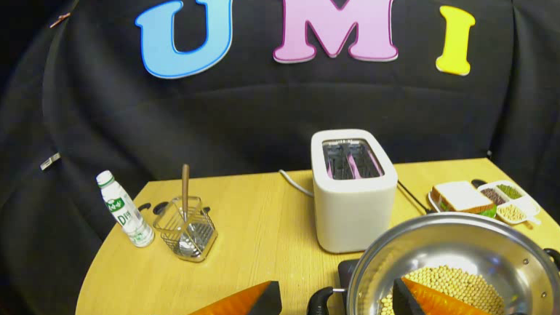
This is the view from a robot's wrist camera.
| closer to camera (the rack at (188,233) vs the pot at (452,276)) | The pot. |
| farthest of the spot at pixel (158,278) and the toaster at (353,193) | The spot at pixel (158,278). |
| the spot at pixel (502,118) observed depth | 615 millimeters. |
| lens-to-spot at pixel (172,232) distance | 359 millimeters. |
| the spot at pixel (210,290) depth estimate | 339 millimeters. |
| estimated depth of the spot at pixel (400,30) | 532 millimeters. |
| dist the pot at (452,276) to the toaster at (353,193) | 190 millimeters. |
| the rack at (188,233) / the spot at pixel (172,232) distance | 31 millimeters. |
